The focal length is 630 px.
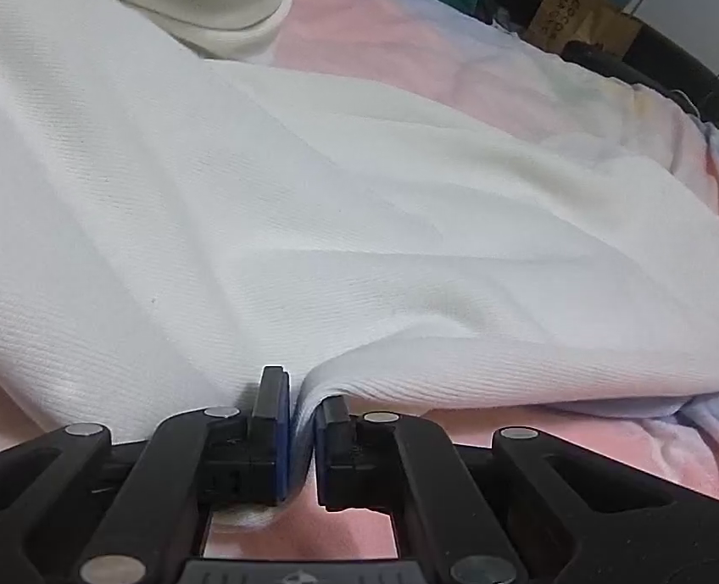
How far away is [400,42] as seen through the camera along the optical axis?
1.725ft

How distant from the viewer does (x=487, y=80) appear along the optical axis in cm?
56.7

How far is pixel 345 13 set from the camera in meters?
0.508

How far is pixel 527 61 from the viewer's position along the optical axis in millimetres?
711

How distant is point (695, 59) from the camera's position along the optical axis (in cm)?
174.9

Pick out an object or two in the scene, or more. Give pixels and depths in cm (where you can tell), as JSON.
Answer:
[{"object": "cardboard box", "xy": [584, 17], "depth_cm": 172.6}, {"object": "white garment", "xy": [209, 171]}]

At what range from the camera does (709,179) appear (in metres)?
0.763

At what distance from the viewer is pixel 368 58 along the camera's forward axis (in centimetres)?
46.0
